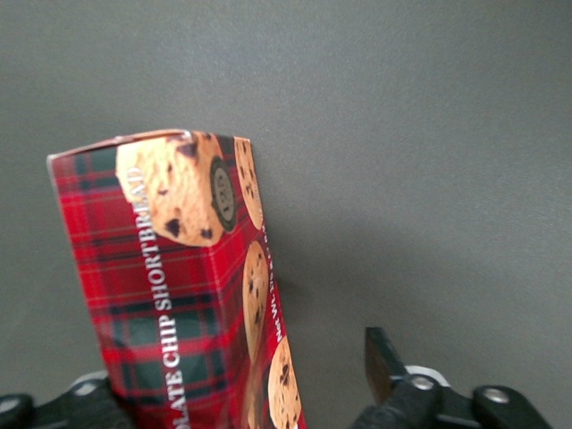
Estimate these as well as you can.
[request] Which way should I jog the tool to line it up with the red cookie box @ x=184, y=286, left or right?
[reply] left
[request] The red cookie box: how far above or below the gripper axis, as the wrist camera sees it, in inches?
[reply] up: 1.8
